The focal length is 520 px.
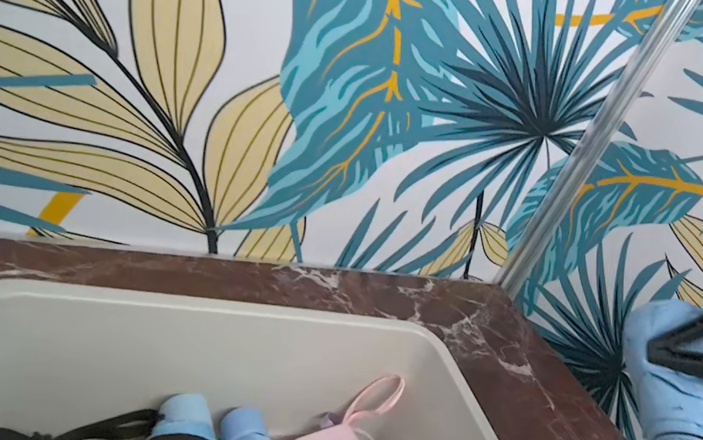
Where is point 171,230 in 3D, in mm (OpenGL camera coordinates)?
(-188, -13, -654)

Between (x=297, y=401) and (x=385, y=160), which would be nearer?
(x=297, y=401)

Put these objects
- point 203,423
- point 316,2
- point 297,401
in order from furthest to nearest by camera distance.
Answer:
point 316,2
point 297,401
point 203,423

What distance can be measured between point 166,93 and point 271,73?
0.100 meters

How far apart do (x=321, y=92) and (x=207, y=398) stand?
35.9cm

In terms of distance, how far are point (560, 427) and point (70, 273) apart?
0.572 meters

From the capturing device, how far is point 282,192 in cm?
68.5

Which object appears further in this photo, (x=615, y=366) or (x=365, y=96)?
(x=615, y=366)

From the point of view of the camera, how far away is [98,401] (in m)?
0.354

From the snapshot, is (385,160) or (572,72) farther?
(572,72)

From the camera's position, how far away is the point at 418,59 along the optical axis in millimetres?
658

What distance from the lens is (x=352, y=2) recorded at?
1.946 ft

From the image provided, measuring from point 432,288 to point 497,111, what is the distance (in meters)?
0.275

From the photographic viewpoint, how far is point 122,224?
0.629 meters

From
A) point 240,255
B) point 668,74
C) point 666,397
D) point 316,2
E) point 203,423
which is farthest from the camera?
point 668,74

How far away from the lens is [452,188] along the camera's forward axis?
0.798m

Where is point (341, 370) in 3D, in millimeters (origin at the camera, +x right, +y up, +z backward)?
(-4, -109, -412)

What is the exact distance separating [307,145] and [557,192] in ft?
1.551

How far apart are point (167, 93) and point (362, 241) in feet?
1.021

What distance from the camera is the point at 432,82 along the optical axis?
68.3 centimetres

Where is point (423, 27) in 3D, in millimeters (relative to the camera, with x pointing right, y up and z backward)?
(92, 217, -639)

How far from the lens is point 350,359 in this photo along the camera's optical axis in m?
0.409

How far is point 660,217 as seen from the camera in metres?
0.736
